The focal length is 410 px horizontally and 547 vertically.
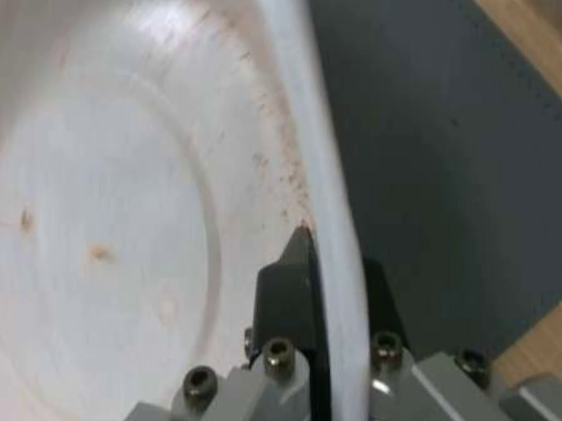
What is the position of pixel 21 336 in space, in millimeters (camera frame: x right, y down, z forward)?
(-112, 41, 175)

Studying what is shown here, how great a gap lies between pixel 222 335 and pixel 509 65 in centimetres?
12.9

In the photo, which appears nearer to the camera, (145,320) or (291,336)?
(291,336)

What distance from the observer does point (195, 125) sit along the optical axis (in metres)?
0.16

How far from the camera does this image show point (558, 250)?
14.7 centimetres

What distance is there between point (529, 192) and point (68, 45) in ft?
0.59

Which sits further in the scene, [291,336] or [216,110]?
[216,110]

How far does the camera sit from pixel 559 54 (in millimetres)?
142

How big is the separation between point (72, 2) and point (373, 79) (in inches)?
4.69

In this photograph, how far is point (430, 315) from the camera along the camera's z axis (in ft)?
0.56

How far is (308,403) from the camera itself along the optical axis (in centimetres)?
8.8

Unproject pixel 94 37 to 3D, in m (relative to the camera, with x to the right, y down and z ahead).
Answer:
(-0.074, -0.052, 0.162)

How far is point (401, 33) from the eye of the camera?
0.15m

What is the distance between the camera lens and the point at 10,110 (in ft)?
0.56

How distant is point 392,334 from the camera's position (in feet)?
0.31

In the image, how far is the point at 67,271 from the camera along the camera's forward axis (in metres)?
0.17

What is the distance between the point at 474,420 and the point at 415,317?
0.11m

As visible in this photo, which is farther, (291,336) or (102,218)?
(102,218)

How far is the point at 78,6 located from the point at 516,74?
0.16 m

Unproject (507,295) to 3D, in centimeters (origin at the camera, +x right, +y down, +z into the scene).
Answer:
(8.8, 2.5, 15.7)

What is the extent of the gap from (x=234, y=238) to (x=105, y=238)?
0.06 m
